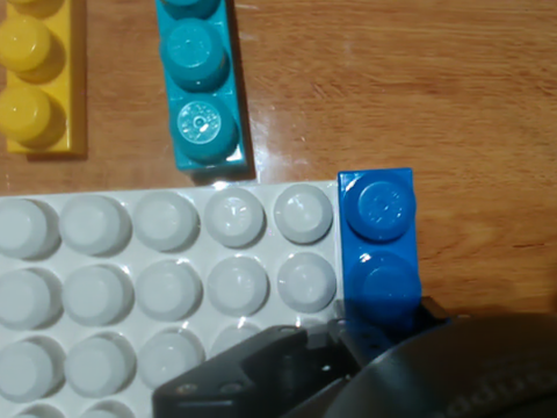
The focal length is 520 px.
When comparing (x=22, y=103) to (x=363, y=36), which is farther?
(x=363, y=36)

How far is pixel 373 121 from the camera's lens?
0.898 ft

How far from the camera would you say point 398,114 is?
274mm

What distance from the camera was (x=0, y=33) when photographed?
0.24 metres

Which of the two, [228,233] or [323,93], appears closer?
[228,233]

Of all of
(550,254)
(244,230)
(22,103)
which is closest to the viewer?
(244,230)

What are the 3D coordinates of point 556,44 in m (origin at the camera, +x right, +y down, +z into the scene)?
(0.147, -0.087, 0.274)

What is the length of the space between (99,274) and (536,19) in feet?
0.82

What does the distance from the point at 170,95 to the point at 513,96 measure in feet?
0.58

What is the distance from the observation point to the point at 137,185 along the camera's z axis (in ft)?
0.90

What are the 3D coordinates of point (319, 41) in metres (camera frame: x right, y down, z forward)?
(0.022, -0.088, 0.277)

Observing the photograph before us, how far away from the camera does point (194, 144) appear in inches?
8.74

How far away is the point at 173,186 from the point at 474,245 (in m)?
0.16

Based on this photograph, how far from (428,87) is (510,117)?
0.04m

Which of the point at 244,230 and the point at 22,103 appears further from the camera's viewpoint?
the point at 22,103

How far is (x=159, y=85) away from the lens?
0.28m

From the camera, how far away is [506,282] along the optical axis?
26.6 centimetres

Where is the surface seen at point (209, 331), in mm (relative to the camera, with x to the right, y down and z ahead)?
(-27, 47, 203)

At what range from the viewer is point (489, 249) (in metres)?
0.27

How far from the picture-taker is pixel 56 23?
0.26m

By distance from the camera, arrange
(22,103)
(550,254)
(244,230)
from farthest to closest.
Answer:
1. (550,254)
2. (22,103)
3. (244,230)

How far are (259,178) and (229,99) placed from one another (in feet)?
0.17

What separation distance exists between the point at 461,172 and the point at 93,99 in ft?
0.64
